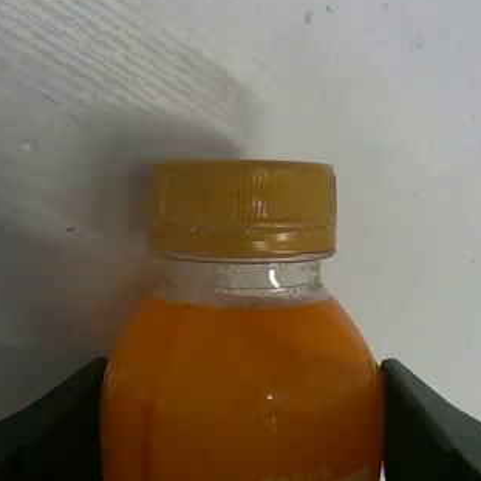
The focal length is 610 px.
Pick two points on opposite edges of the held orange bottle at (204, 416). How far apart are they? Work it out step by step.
True size ≈ 5.6 cm
Opposite edges: (101, 416), (382, 416)
Size in the image = 382 - 101 = 281 px
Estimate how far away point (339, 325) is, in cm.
12.1
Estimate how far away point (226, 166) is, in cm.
11.0
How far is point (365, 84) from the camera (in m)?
0.163
